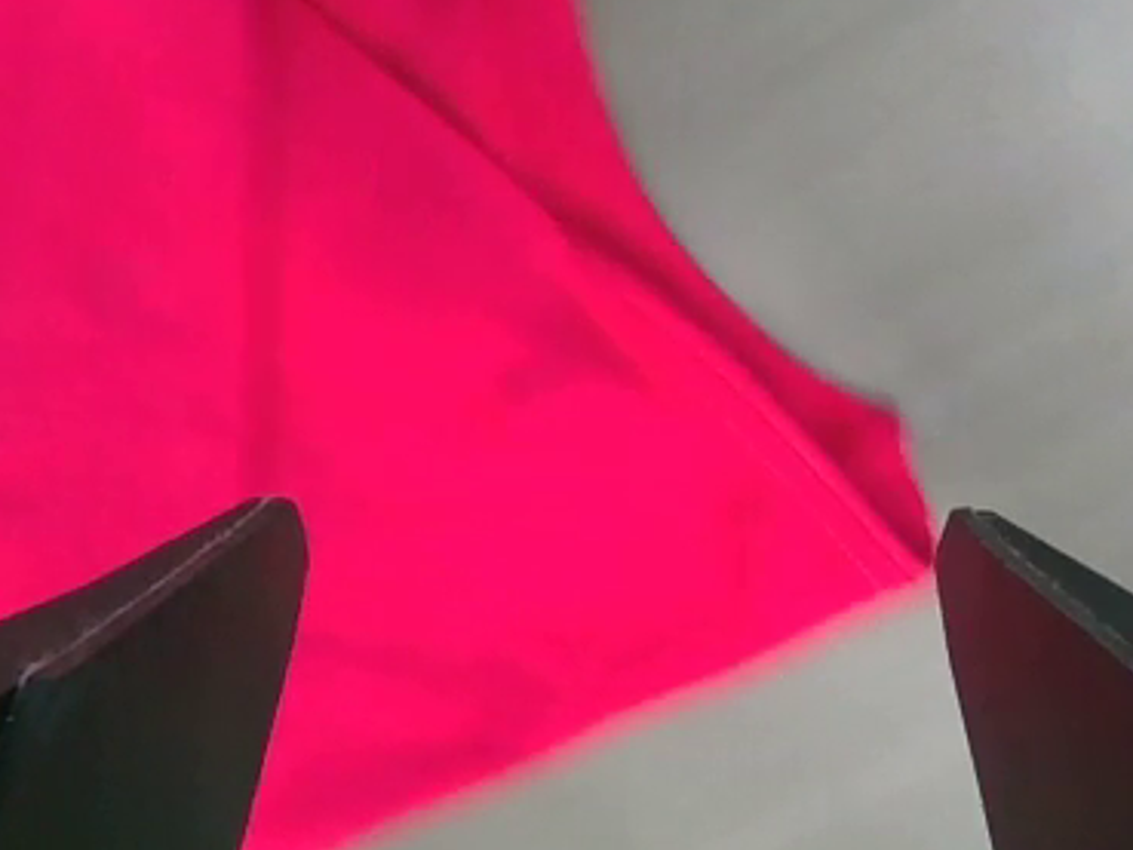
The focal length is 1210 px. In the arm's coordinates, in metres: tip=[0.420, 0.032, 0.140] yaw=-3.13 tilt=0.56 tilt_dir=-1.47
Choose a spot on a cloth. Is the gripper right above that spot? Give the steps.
Cloth: pixel (142, 164)
Spot straight below the gripper: (652, 304)
Gap right in the picture ≈ -0.110 m
Gap up in the picture ≈ 0.030 m
Picture right, in the arm's axes = (cos(yaw), sin(yaw)) = (cos(-3.13), sin(-3.13)) = (-1.000, -0.012)
Picture up, in the arm's axes = (-sin(yaw), cos(yaw)) = (0.012, -1.000)
Move = gap right · picture right + gap up · picture up = -0.110 · (-1.000, -0.012) + 0.030 · (0.012, -1.000) = (0.110, -0.029) m
New position = tip + move = (0.420, 0.032) + (0.110, -0.029) = (0.530, 0.003) m
Distance to move = √(0.110² + (-0.029)²) = 0.114 m
Lined up (within 0.02 m)? 0.114 ≥ 0.02, so no
